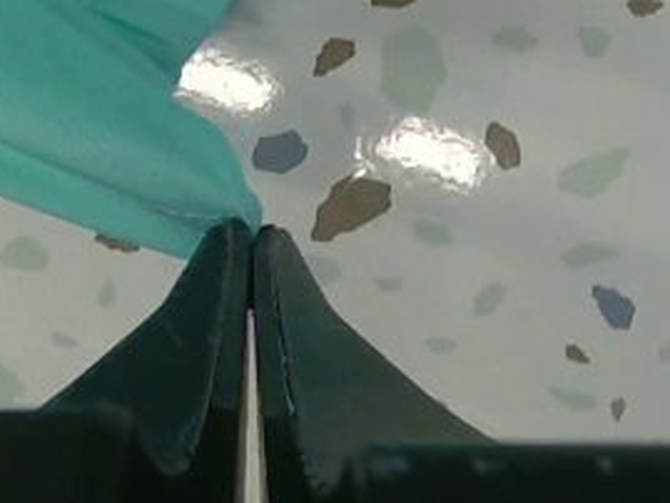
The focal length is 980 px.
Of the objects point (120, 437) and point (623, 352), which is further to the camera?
point (623, 352)

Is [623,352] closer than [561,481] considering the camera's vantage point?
No

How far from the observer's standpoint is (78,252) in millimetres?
290

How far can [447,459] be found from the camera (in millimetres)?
35

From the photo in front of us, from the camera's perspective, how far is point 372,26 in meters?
0.26

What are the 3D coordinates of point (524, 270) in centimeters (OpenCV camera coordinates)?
(5.3, 0.5, 28.7)

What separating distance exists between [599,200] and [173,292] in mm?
189

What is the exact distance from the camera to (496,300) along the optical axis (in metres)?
0.29

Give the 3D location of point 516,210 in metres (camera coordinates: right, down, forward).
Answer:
(0.050, -0.012, 0.280)

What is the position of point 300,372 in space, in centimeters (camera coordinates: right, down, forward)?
(-0.3, 1.1, 9.0)

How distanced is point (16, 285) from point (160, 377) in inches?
8.73

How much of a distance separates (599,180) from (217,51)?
111 millimetres

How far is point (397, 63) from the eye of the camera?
0.27m

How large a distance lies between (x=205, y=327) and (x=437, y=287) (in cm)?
19.3

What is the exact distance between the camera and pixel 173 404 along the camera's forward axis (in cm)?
8.1

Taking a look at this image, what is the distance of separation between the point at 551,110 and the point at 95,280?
0.14m

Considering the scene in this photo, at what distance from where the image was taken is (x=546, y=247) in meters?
0.28

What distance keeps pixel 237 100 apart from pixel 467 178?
0.221 feet

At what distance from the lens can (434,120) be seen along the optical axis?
0.888ft

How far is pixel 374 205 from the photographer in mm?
281
